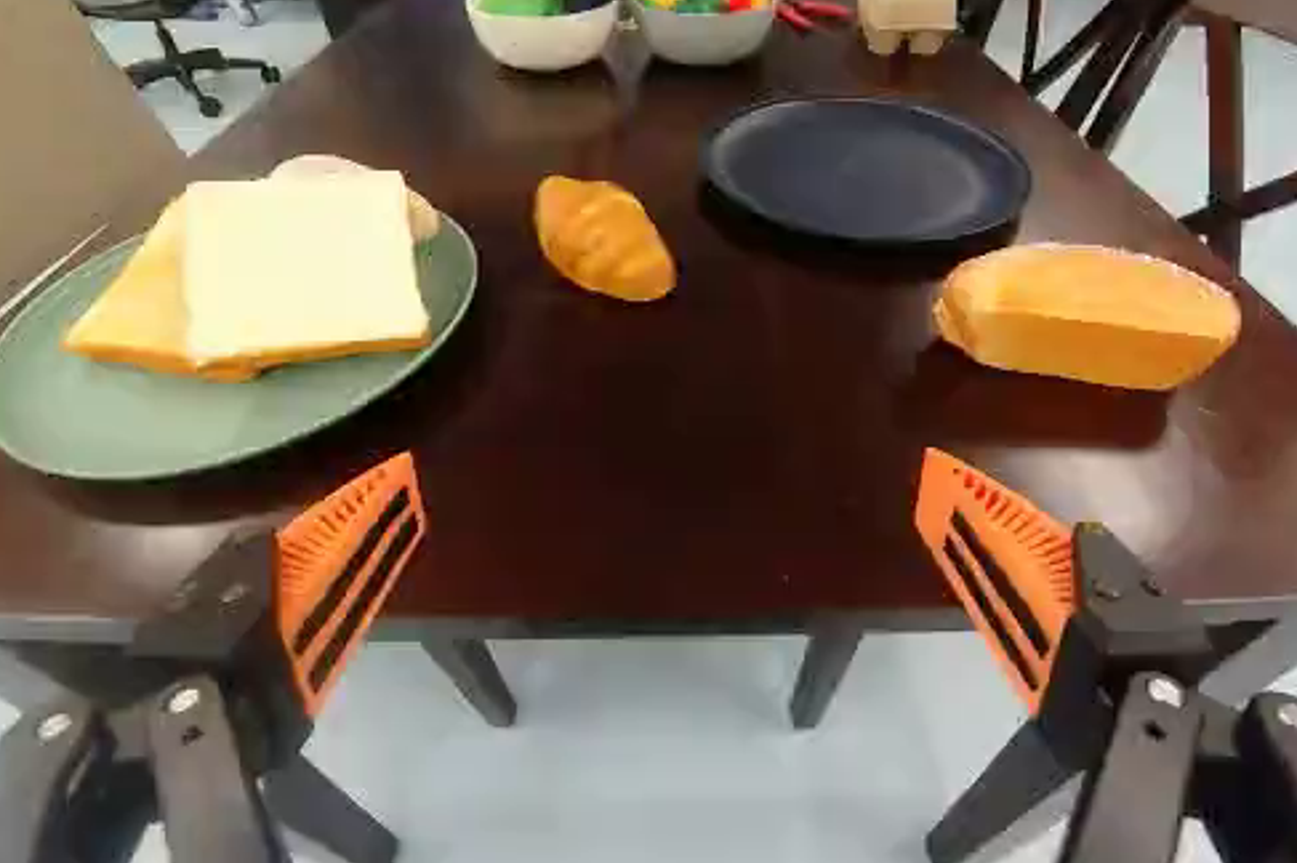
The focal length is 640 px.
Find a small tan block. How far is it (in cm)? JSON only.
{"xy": [906, 9], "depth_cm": 70.7}
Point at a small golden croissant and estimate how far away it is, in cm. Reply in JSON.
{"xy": [605, 238], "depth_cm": 38.6}
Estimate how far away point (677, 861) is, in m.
0.742
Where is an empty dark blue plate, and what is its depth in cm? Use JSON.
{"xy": [866, 171], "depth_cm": 51.7}
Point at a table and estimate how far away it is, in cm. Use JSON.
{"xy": [699, 534], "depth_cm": 27.2}
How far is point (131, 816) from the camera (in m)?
0.106
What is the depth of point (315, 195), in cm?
35.2
